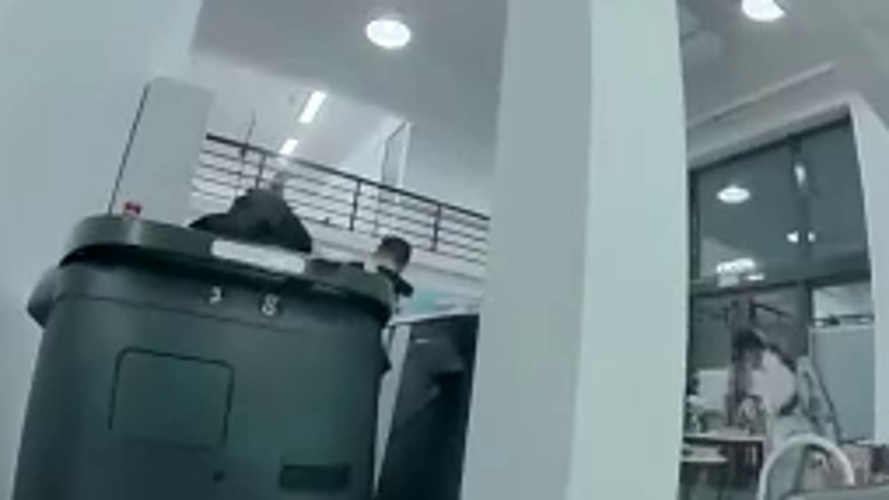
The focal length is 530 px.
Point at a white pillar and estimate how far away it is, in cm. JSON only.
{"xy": [582, 215], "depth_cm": 65.3}
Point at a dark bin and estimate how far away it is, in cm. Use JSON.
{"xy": [190, 452], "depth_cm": 65.4}
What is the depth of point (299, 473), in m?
0.73
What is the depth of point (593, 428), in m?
0.61
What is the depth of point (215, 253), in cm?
65.4
